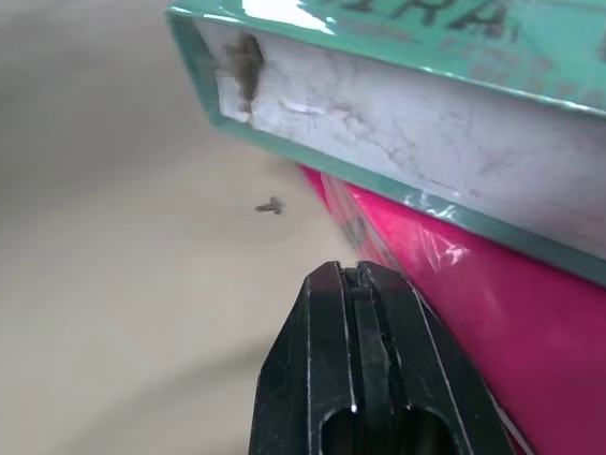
Query: Which is closest to the camera between the point at (x=400, y=130) and the point at (x=204, y=56)?
Result: point at (x=400, y=130)
Query: Depth estimate for the point at (x=251, y=15), please. Measure in metres.
Result: 0.098
Query: How far back from the lens is the point at (x=419, y=370)? Measure in metres.
Result: 0.061
Query: depth from camera for the point at (x=440, y=224)
Measure in metres.
Result: 0.098
Query: Say the depth of the point at (x=447, y=27). Measure in metres.
Result: 0.083
